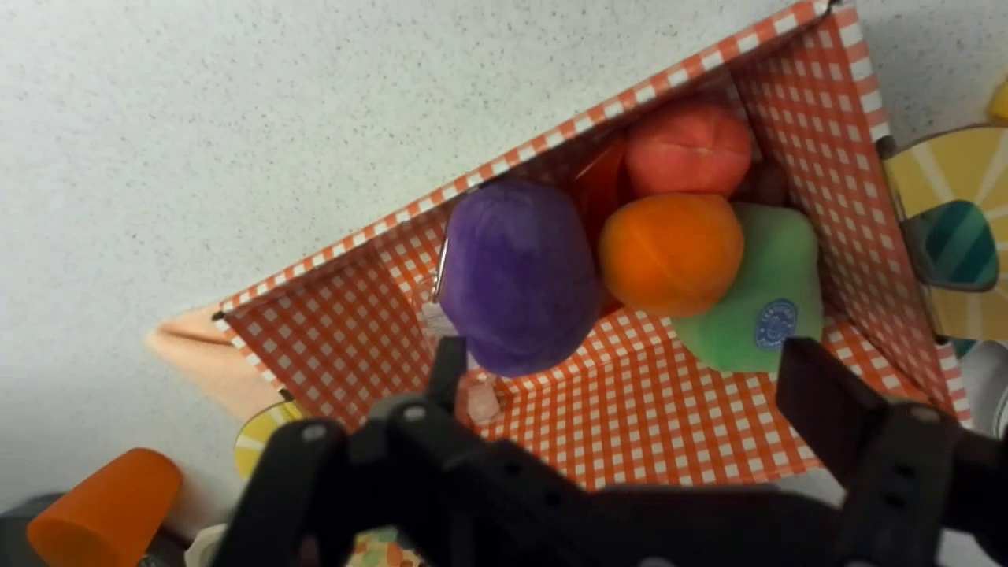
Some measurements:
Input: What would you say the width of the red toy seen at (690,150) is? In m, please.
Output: About 0.035 m.
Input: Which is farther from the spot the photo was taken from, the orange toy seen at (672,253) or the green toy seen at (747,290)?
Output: The green toy.
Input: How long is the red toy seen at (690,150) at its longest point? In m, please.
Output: About 0.050 m.
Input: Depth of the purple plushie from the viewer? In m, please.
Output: About 0.201 m.
